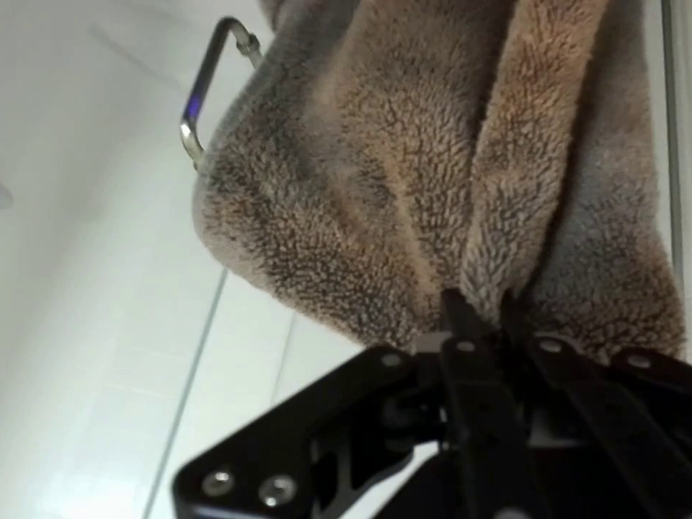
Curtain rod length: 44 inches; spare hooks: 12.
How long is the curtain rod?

The curtain rod is 44 inches long.

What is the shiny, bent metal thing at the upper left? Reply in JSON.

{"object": "metal handle"}

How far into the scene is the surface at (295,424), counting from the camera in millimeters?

About 99 mm

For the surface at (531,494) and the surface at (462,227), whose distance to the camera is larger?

The surface at (462,227)

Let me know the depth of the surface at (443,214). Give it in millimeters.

About 153 mm

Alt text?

A black robotic gripper pinches a fuzzy grey-brown towel in front of a glossy white surface with a metal handle.

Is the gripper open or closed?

Closed on the fabric

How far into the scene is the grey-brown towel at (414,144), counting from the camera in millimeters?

About 161 mm

